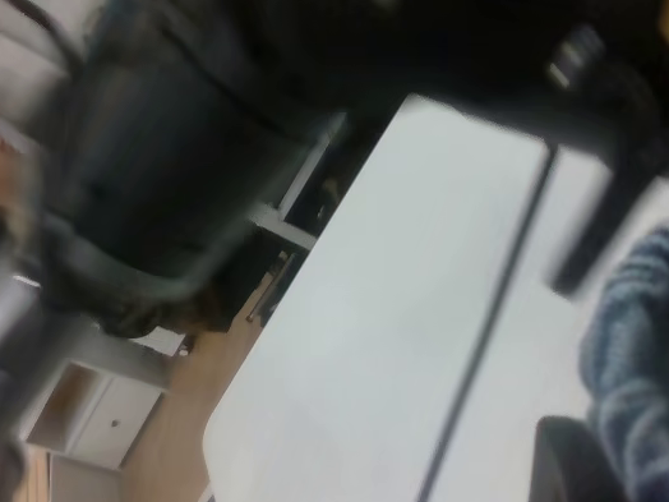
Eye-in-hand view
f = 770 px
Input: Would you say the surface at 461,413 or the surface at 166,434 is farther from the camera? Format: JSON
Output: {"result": "surface at 166,434"}
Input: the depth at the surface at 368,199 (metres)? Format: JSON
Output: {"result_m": 0.76}
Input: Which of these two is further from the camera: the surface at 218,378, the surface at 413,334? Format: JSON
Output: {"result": "surface at 218,378"}
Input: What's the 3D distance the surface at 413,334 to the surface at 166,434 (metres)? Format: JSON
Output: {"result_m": 3.31}
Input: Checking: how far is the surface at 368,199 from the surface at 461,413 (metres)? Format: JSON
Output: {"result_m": 0.29}
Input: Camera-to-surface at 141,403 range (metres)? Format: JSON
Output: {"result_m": 3.97}
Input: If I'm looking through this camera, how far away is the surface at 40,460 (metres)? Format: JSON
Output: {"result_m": 4.02}
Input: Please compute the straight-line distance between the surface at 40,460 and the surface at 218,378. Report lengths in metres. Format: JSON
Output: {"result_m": 1.29}
